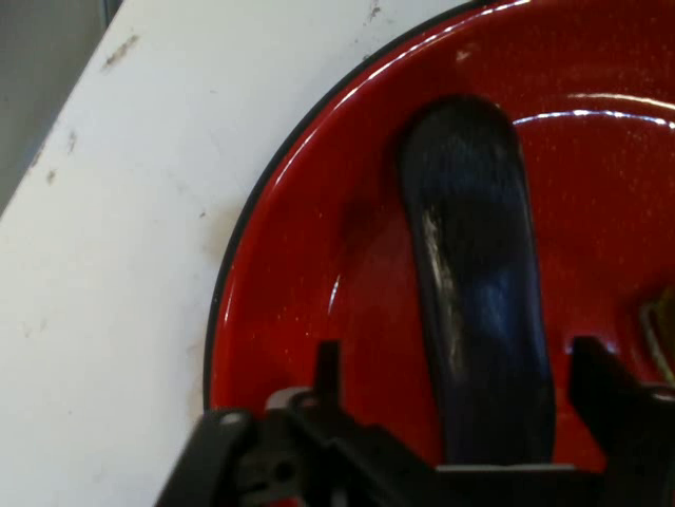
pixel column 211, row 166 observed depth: 245 mm
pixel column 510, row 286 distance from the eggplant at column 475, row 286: 10 mm
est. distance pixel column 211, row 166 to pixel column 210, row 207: 16 mm
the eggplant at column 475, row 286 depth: 192 mm
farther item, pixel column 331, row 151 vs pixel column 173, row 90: pixel column 173, row 90
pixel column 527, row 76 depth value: 214 mm
